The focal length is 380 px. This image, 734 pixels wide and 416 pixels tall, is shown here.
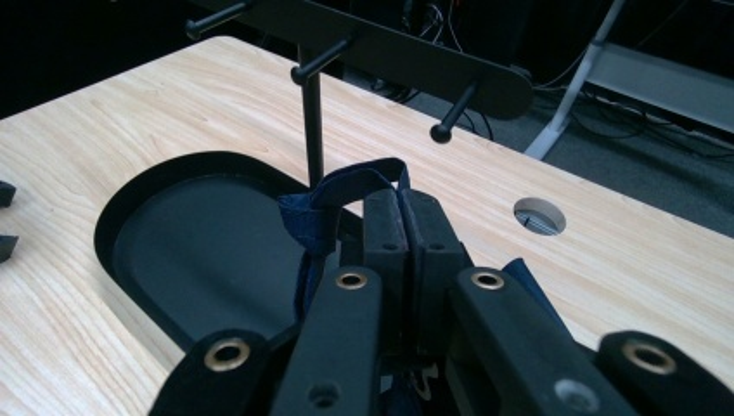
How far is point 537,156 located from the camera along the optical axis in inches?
56.06

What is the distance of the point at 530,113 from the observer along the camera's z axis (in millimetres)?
1685

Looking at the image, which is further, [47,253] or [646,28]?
[646,28]

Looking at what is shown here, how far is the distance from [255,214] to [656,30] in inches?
68.36

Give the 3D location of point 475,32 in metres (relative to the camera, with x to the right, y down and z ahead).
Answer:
(0.492, -0.793, 1.693)

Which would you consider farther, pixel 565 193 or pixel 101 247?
pixel 565 193

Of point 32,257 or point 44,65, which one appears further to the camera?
point 44,65

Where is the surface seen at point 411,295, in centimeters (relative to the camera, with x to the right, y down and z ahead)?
(1.0, 1.9, 8.3)

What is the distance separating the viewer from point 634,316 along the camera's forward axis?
0.293m

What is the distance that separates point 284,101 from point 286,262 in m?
0.252

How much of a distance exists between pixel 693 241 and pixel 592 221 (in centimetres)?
9.0

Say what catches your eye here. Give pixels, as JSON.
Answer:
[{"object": "dark blue fabric strap", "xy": [347, 186]}]

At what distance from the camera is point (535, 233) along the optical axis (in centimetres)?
34.7

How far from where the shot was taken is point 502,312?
0.202ft

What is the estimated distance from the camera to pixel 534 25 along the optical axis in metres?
1.783

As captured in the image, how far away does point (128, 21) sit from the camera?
94.1cm

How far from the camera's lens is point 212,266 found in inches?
11.97

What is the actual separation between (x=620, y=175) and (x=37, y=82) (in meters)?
1.807
